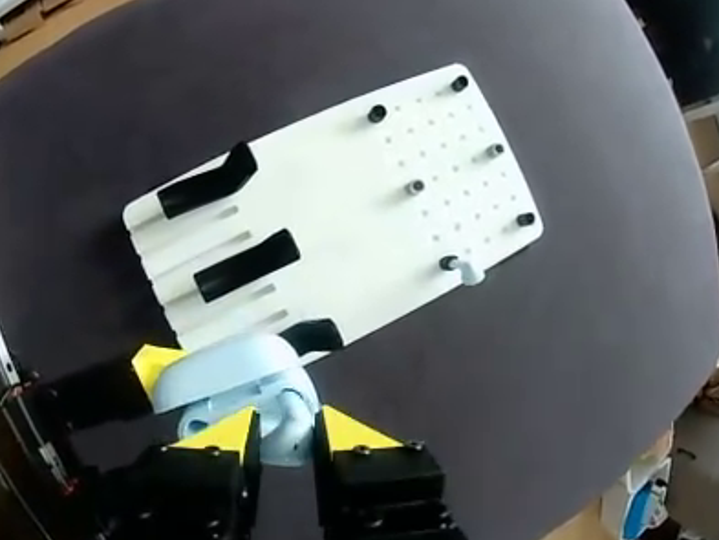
| the spot at pixel (96, 255) depth (centimetres) | 23.8 |
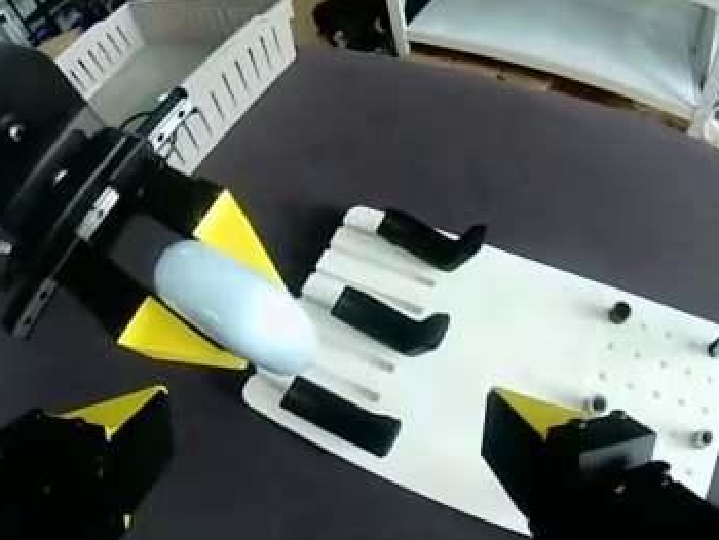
| the spot at pixel (586, 315) depth (centimetres) | 24.2 |
